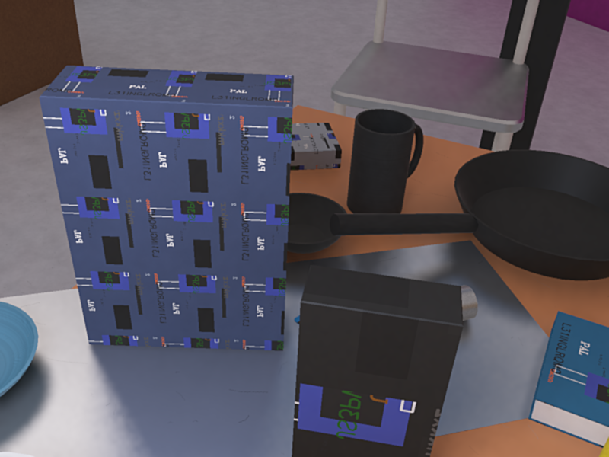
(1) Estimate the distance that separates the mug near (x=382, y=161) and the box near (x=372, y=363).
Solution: 14.3 in or so.
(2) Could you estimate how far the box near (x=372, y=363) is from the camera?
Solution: It's roughly 15.5 in from the lens.
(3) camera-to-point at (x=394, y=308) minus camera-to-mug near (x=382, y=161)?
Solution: Depth difference is -13.4 in.
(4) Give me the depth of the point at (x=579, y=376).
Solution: About 21.0 in from the camera.
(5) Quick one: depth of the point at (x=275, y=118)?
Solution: About 17.5 in from the camera.
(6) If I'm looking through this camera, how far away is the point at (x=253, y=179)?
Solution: It's about 18.7 in away.
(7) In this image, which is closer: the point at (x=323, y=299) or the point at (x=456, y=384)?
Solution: the point at (x=323, y=299)
